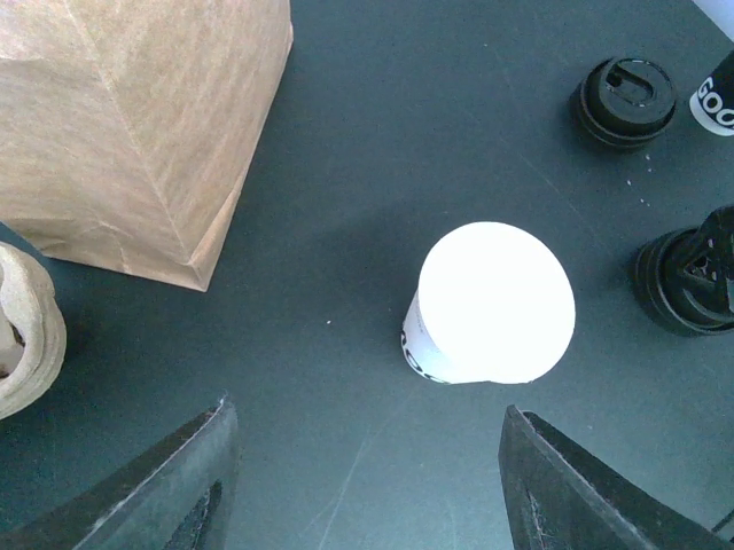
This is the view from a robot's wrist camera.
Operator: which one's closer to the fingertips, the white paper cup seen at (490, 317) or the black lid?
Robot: white paper cup
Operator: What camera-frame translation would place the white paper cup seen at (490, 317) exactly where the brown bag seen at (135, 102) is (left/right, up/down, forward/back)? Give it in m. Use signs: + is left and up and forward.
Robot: (0.145, 0.083, -0.076)
